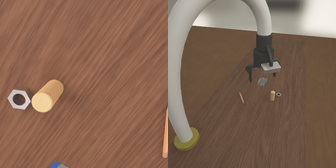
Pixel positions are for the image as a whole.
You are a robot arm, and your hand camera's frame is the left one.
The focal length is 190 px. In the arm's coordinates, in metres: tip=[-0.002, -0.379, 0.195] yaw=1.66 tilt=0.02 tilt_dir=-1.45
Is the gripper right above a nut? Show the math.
Nut: pixel (17, 101)
Where the gripper would land: (109, 70)
Error right in the picture ≈ -0.124 m
Error up in the picture ≈ -0.035 m
Picture right, in the arm's axes = (cos(yaw), sin(yaw)) = (cos(1.66), sin(1.66)) = (-0.089, 0.996)
Picture up, in the arm's axes = (-sin(yaw), cos(yaw)) = (-0.996, -0.089)
Move = error right * picture right + error up * picture up = -0.124 * (-0.089, 0.996) + (-0.035) * (-0.996, -0.089) = (0.046, -0.120) m
New position = tip + move = (-0.002, -0.379) + (0.046, -0.120) = (0.044, -0.499) m
Length of the move = sqrt(0.046^2 + (-0.120)^2) = 0.129 m
Lined up (within 0.02 m)? 0.129 >= 0.02, so no
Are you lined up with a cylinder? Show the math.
Cylinder: pixel (47, 96)
Where the gripper would land: (109, 70)
Error right in the picture ≈ -0.066 m
Error up in the picture ≈ -0.013 m
Picture right, in the arm's axes = (cos(yaw), sin(yaw)) = (cos(1.66), sin(1.66)) = (-0.089, 0.996)
Picture up, in the arm's axes = (-sin(yaw), cos(yaw)) = (-0.996, -0.089)
Move = error right * picture right + error up * picture up = -0.066 * (-0.089, 0.996) + (-0.013) * (-0.996, -0.089) = (0.019, -0.065) m
New position = tip + move = (-0.002, -0.379) + (0.019, -0.065) = (0.017, -0.444) m
Length of the move = sqrt(0.019^2 + (-0.065)^2) = 0.068 m
Lined up (within 0.02 m)? 0.068 >= 0.02, so no
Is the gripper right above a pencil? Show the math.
Pencil: pixel (167, 130)
Where the gripper would land: (109, 70)
Error right in the picture ≈ 0.078 m
Error up in the picture ≈ -0.086 m
Picture right, in the arm's axes = (cos(yaw), sin(yaw)) = (cos(1.66), sin(1.66)) = (-0.089, 0.996)
Picture up, in the arm's axes = (-sin(yaw), cos(yaw)) = (-0.996, -0.089)
Move = error right * picture right + error up * picture up = 0.078 * (-0.089, 0.996) + (-0.086) * (-0.996, -0.089) = (0.079, 0.085) m
New position = tip + move = (-0.002, -0.379) + (0.079, 0.085) = (0.077, -0.294) m
Length of the move = sqrt(0.079^2 + 0.085^2) = 0.116 m
Lined up (within 0.02 m)? 0.116 >= 0.02, so no
